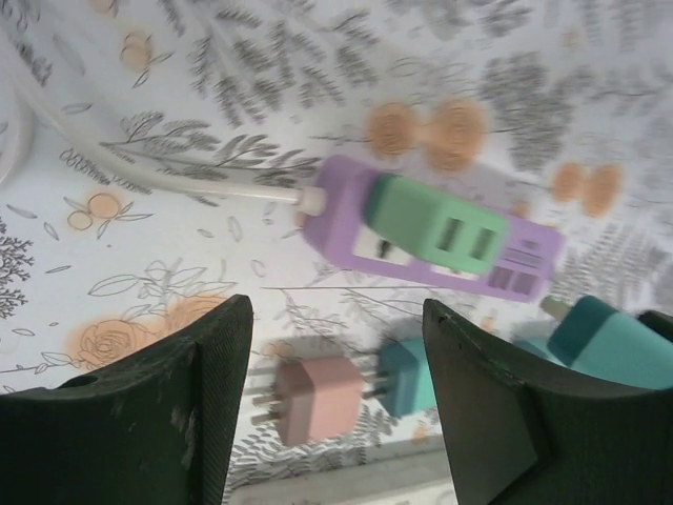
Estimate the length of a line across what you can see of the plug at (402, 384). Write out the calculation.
Actual size: about 4.4 cm
Edge pixels: (394, 343), (409, 413)
Size in pixels = sqrt((409 - 394)^2 + (413 - 343)^2) = 72 px
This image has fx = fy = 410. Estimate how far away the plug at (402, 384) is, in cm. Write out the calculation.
Distance from the camera = focal length * actual size / size in pixels = 410 * 4.4 / 72 = 25.1 cm
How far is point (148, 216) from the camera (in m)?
0.18
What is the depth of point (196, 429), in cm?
9.0
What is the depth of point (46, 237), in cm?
16.7
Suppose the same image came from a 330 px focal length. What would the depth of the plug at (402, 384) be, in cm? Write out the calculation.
Distance from the camera = focal length * actual size / size in pixels = 330 * 4.4 / 72 = 20.2 cm
